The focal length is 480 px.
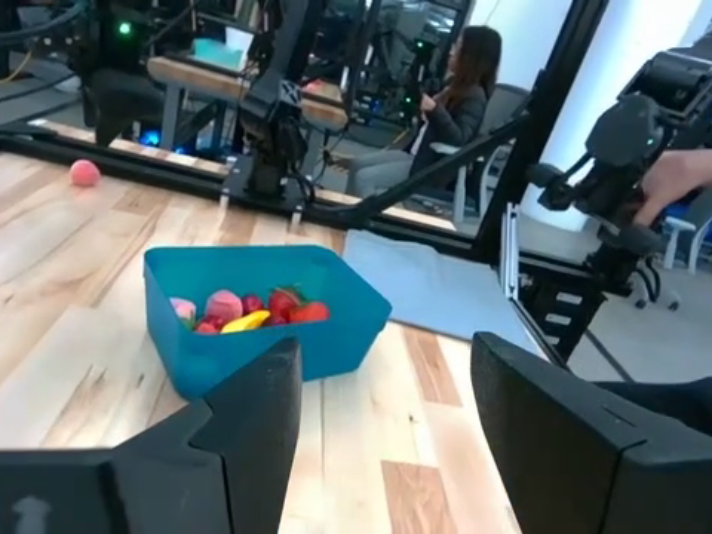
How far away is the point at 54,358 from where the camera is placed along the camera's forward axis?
1.121ft

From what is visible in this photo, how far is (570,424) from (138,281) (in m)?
0.462

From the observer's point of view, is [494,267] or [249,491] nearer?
[249,491]

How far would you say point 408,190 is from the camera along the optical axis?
740 mm

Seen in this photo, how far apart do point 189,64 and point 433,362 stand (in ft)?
5.982

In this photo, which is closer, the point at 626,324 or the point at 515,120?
the point at 515,120

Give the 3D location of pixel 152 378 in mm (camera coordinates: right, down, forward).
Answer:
(-153, 84, 353)

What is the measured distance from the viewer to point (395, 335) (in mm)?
509

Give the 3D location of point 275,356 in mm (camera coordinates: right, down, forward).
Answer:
(-16, 17, 91)

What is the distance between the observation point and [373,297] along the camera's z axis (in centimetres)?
43.2

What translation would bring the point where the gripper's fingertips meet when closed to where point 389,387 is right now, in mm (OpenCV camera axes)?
(23, 87, 318)

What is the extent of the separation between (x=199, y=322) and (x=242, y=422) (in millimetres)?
357

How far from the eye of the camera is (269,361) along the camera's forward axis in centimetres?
9.0

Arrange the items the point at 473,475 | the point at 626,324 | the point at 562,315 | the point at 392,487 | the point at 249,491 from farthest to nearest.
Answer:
1. the point at 626,324
2. the point at 562,315
3. the point at 473,475
4. the point at 392,487
5. the point at 249,491

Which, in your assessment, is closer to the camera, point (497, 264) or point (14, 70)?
point (497, 264)

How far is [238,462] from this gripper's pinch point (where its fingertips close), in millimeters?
53

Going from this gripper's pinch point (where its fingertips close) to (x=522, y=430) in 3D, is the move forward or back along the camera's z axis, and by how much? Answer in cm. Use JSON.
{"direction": "back", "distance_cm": 2.8}

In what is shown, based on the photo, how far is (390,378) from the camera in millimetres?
439

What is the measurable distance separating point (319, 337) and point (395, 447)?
0.333 ft

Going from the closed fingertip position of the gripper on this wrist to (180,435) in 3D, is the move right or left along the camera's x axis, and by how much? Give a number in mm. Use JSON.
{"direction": "left", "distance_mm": 29}

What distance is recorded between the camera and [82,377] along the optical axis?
13.16 inches

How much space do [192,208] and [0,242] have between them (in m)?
0.240

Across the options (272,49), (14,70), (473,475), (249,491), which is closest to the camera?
(249,491)

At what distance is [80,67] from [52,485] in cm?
56.1

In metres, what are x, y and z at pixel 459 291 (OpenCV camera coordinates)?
(0.139, 0.033, 0.654)

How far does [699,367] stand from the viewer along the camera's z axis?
2.834m

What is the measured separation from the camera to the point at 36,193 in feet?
1.833
